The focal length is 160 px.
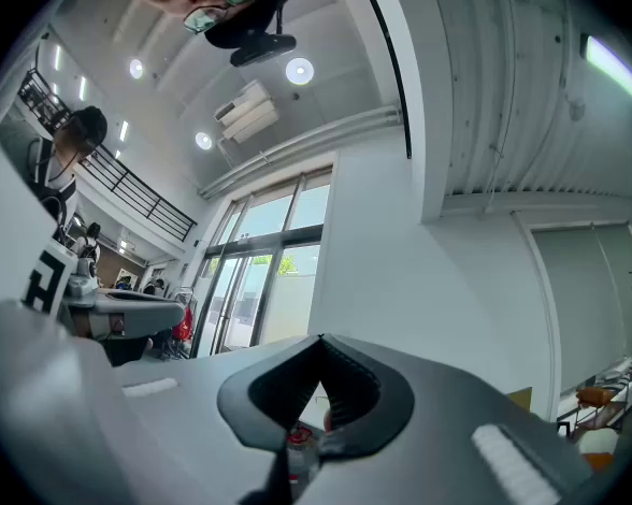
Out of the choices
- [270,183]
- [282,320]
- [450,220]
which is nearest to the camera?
[450,220]

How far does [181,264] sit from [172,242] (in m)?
0.755

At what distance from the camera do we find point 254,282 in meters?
2.610

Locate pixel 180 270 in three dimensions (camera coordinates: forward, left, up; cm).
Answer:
(372.7, 375.6, -47.7)

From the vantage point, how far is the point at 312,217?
280.2cm

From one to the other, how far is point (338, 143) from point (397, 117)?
128.0cm

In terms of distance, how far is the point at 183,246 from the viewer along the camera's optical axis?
4.167 metres

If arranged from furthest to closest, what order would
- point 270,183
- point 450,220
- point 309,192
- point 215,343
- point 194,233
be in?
point 194,233 > point 270,183 > point 309,192 > point 215,343 > point 450,220

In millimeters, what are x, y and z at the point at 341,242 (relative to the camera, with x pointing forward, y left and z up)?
(1835, -290, 118)

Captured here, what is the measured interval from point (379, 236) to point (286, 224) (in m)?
1.757

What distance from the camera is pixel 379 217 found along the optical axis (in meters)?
1.762

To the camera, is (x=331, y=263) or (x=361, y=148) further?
(x=361, y=148)

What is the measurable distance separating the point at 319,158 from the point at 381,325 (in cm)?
334.3

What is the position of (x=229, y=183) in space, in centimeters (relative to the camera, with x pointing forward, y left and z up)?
(433.0, 259.4, 207.1)

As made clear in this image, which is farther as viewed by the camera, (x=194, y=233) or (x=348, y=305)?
(x=194, y=233)

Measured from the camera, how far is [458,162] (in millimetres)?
1048

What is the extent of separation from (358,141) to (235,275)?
355.9 centimetres

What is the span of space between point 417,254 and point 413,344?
808mm

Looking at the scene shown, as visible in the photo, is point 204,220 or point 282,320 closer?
point 282,320

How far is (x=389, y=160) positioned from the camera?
2169mm

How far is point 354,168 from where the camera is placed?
2.439m

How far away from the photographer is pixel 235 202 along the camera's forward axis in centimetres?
473.7

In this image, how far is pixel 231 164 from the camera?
13.316ft
